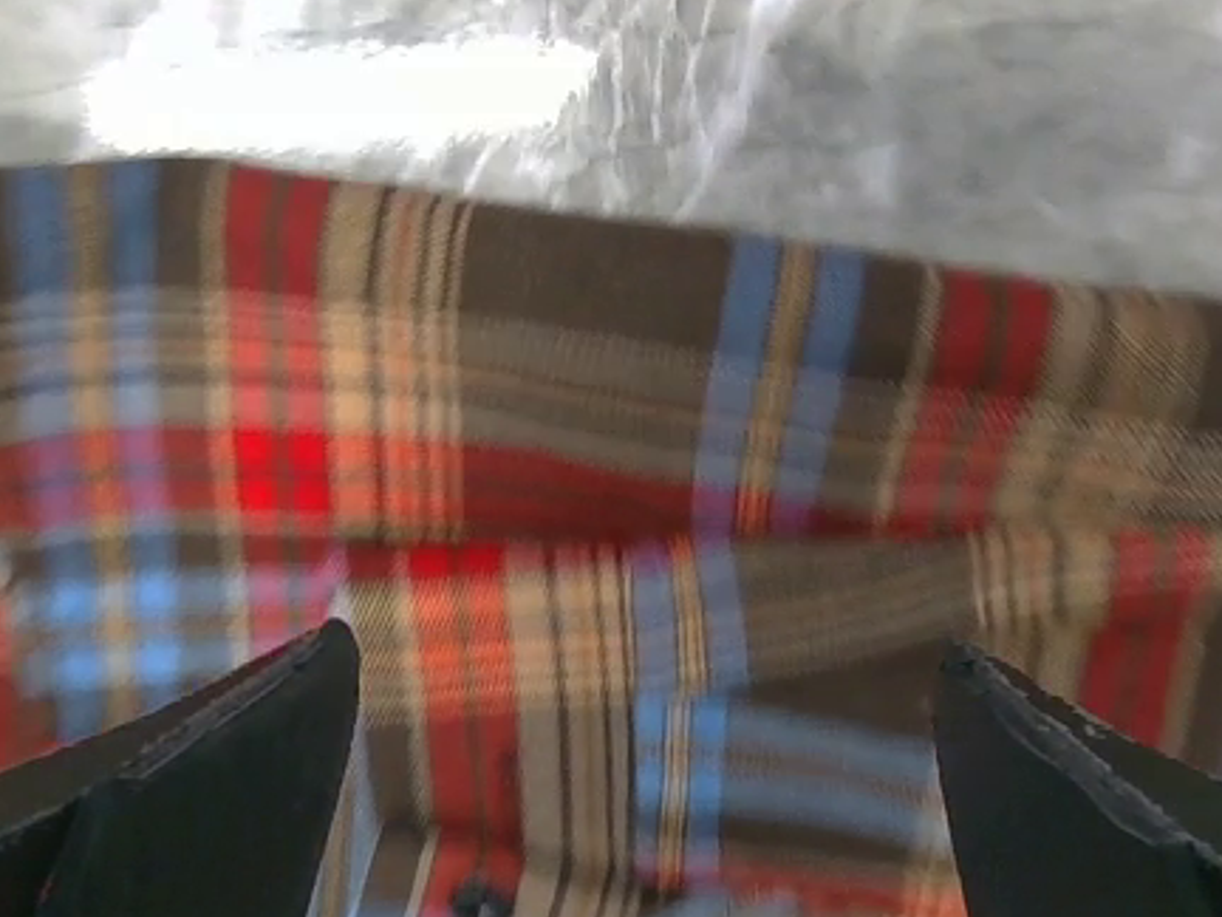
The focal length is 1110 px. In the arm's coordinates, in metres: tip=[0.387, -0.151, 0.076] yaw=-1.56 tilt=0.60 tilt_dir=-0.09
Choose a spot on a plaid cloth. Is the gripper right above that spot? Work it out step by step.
Plaid cloth: at (654, 505)
Going straight down, the gripper lands at: (636, 552)
Error right in the image: about 0.004 m
Error up in the image: about 0.008 m
Image right, in the arm's axes = (cos(yaw), sin(yaw)) = (cos(-1.56), sin(-1.56)) = (0.011, -1.000)
Image up, in the arm's axes = (-sin(yaw), cos(yaw)) = (1.000, 0.011)
Move = error right * image right + error up * image up = 0.004 * (0.011, -1.000) + 0.008 * (1.000, 0.011) = (0.008, -0.004) m
New position = tip + move = (0.387, -0.151) + (0.008, -0.004) = (0.395, -0.155) m
Length of the move = sqrt(0.008^2 + (-0.004)^2) = 0.009 m
Lined up (within 0.02 m)? 0.009 < 0.02, so yes
